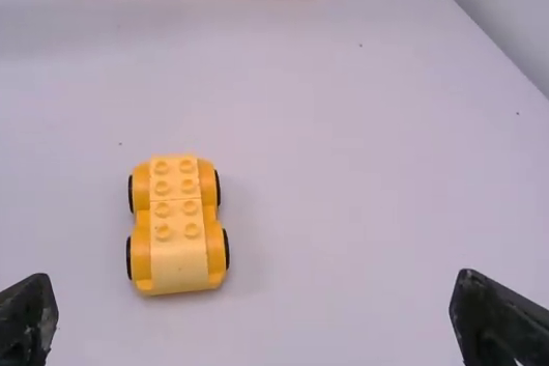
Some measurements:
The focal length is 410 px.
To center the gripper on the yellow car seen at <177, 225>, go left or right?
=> Left.
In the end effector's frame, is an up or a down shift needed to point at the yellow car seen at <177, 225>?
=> Down.
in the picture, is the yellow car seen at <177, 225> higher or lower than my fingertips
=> Higher.
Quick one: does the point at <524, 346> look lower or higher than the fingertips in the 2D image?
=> Lower.
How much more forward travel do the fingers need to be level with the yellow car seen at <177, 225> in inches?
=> 4.9 in.
